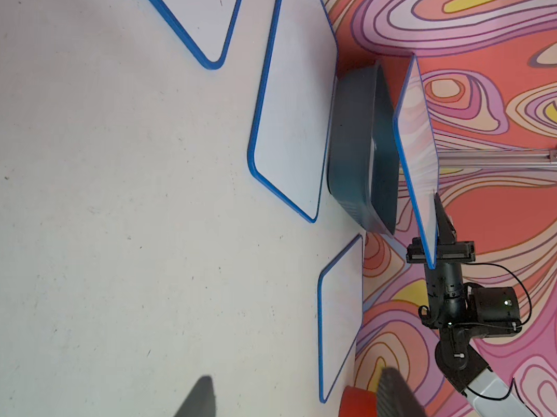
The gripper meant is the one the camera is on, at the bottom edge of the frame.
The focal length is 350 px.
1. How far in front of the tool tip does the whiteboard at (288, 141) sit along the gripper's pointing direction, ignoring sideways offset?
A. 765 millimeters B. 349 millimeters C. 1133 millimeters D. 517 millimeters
B
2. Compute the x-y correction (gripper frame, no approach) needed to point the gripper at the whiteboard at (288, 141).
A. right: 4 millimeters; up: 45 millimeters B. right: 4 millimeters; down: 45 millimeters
B
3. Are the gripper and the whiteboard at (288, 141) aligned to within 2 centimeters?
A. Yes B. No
B
